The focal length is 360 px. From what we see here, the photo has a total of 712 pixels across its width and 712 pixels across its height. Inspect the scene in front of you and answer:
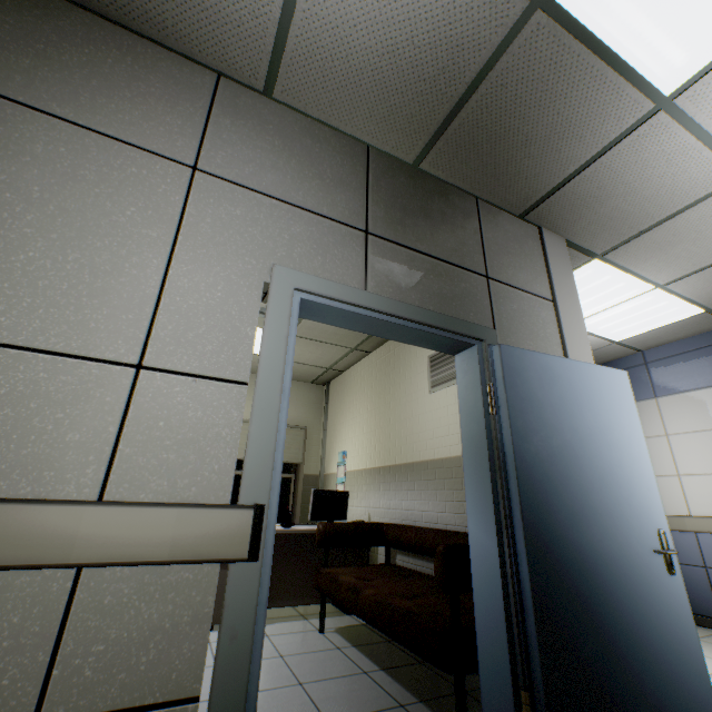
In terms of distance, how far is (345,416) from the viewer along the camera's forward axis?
589 centimetres

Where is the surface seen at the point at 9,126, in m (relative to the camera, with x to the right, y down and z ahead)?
(-1.35, -0.89, 1.38)

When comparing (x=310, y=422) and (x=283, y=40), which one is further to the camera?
(x=310, y=422)

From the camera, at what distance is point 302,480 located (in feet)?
20.7

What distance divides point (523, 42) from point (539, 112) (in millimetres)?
411

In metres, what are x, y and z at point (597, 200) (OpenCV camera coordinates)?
(1.79, -1.15, 2.63)

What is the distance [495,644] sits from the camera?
1635 millimetres

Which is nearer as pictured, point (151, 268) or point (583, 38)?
point (151, 268)

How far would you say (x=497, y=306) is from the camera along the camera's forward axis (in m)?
2.35

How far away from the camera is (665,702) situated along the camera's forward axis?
1.66 m

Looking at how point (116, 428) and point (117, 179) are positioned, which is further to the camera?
point (117, 179)

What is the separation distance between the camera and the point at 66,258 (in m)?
1.32

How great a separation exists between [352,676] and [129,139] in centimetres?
356

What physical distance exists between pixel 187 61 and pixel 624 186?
2.88 m

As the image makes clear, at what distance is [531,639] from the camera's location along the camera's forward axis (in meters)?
1.57

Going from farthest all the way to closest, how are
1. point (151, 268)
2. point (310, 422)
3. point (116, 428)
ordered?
point (310, 422)
point (151, 268)
point (116, 428)

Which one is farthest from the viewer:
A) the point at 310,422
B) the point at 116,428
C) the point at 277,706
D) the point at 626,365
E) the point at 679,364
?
the point at 310,422

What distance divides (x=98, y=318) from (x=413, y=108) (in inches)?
77.6

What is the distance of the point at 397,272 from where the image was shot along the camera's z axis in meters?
2.05

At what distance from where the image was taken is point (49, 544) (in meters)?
1.01

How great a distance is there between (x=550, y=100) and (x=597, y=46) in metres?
0.28

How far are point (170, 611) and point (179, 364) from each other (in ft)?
2.68

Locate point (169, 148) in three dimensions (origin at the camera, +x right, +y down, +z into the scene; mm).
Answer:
(-869, -968, 1660)
